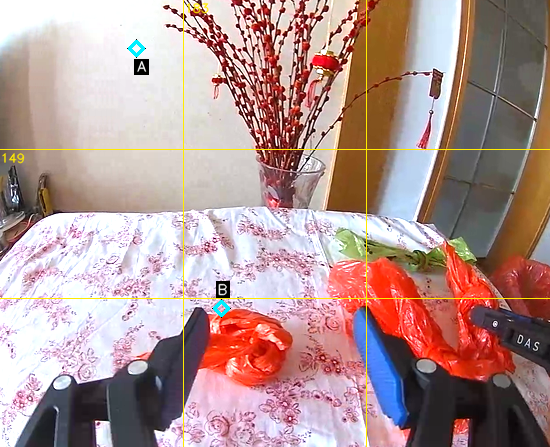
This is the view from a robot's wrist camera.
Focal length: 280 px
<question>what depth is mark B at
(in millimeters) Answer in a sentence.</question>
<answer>The estimated depth of mark B from the camera is 241 mm.</answer>
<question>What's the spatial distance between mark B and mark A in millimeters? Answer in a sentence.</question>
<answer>The distance separating mark B and mark A is roughly 745 mm.</answer>
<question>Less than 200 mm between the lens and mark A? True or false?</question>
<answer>false</answer>
